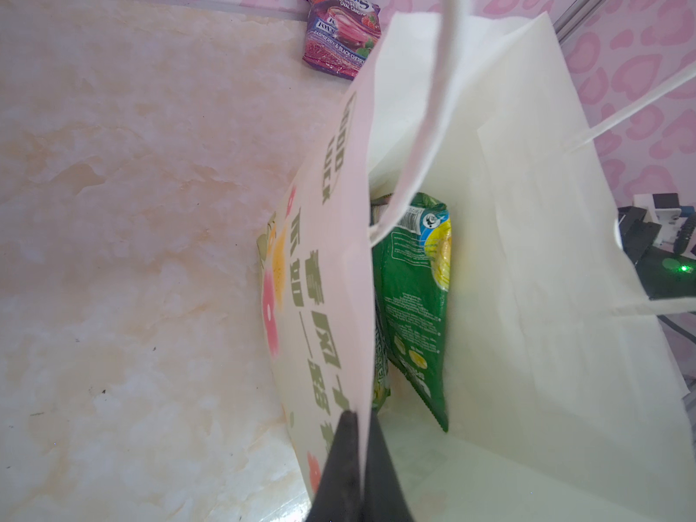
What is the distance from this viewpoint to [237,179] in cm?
35.0

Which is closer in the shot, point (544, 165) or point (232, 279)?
point (544, 165)

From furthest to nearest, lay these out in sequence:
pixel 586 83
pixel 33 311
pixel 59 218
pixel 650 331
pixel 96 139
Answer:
pixel 586 83, pixel 96 139, pixel 59 218, pixel 33 311, pixel 650 331

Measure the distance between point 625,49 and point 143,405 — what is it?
0.94 meters

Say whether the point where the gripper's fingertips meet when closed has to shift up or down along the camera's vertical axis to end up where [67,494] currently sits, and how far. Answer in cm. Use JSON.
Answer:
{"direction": "down", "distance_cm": 12.5}

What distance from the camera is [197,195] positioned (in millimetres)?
331

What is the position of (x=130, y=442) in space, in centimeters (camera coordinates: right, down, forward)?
(-18.9, 14.8, 26.1)

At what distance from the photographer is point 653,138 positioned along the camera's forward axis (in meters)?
0.54

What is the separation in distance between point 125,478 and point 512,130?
37.5 cm

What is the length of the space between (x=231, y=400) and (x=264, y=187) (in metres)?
0.22

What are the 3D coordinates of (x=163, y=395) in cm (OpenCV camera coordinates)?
(-17.0, 11.6, 27.7)

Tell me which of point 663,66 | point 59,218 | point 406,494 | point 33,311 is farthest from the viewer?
point 663,66

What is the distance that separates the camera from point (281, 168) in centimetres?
37.1

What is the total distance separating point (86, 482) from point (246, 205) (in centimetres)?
26.9

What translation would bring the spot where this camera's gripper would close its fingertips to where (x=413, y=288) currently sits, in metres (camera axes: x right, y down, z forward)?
(0.040, -0.033, 0.098)

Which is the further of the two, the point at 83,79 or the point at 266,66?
the point at 266,66

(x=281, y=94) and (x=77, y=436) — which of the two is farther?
(x=281, y=94)

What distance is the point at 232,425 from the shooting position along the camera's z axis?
287 millimetres

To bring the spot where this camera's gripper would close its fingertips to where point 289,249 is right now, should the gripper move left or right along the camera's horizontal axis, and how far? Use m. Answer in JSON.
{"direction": "left", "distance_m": 0.029}

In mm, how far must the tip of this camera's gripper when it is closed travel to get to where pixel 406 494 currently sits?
113

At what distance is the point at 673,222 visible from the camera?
0.36 m

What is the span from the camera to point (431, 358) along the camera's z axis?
0.19 meters

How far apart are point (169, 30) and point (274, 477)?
0.50 m

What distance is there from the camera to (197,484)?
0.27 metres

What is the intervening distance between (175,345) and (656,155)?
84.9 centimetres

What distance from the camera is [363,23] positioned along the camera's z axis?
433 mm

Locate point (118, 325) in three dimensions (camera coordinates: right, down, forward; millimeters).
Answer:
(-213, 56, 280)
